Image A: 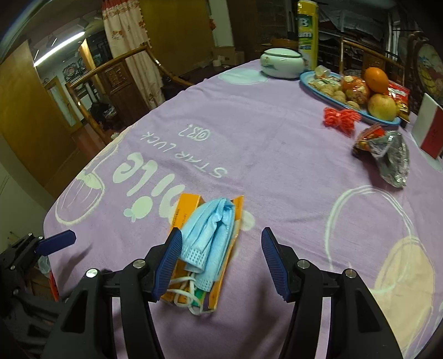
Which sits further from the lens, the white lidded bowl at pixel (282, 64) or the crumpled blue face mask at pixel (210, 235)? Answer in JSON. {"result": "white lidded bowl"}
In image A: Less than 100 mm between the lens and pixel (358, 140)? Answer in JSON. {"result": false}
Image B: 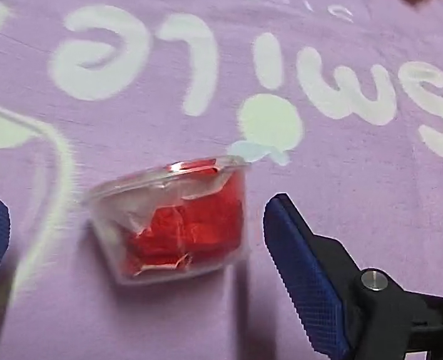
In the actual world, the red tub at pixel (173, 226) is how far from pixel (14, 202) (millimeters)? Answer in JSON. {"result_mm": 74}
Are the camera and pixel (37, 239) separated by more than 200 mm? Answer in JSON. {"result": false}
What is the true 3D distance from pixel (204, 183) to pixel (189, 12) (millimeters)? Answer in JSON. {"result_mm": 135}
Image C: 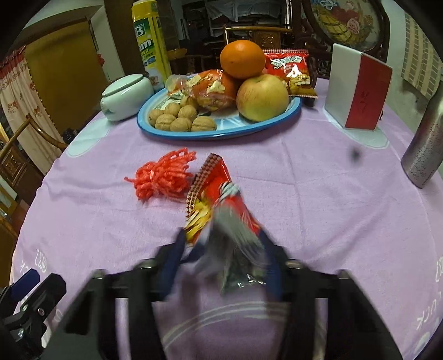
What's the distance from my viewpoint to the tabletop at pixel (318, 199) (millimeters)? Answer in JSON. {"result_mm": 154}
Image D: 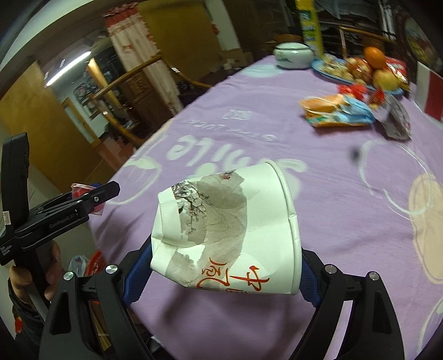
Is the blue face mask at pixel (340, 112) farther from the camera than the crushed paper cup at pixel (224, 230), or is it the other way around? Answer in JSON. {"result": "blue face mask"}
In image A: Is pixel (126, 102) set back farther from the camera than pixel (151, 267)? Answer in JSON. {"result": true}
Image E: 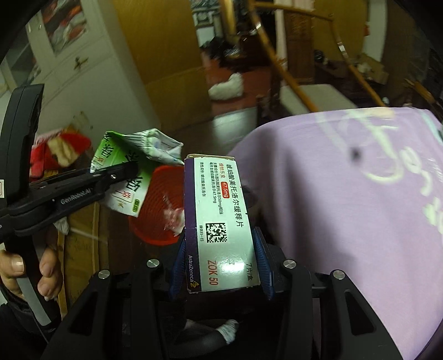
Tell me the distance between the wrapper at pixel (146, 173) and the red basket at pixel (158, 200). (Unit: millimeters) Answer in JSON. {"result_mm": 307}
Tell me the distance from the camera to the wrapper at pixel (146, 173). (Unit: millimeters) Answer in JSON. {"result_mm": 188}
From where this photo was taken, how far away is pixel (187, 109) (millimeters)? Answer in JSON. {"result_mm": 1431}
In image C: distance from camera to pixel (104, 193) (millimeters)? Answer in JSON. {"result_mm": 191}
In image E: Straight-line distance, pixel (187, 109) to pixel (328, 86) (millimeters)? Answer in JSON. {"result_mm": 1189}
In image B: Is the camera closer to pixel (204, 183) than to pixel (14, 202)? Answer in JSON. {"result": true}
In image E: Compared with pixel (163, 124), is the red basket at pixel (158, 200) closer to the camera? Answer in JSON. {"result": true}
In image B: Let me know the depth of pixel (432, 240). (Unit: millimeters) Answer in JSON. {"result_mm": 165}
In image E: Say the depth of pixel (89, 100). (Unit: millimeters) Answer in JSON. {"result_mm": 702}
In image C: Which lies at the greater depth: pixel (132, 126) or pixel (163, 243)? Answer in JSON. {"result": "pixel (132, 126)"}
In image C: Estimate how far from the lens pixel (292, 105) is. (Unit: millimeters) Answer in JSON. {"result_mm": 232}
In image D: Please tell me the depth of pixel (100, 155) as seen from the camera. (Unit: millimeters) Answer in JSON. {"result_mm": 1272}
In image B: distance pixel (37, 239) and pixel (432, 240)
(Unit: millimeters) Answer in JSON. {"result_mm": 174}
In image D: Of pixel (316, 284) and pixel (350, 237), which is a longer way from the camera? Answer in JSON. {"result": "pixel (350, 237)"}
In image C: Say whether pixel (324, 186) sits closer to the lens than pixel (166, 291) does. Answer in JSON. {"result": false}
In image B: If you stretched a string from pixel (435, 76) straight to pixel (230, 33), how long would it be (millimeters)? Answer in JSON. {"result_mm": 139}
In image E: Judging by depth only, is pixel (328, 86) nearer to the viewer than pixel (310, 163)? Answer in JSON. {"result": false}
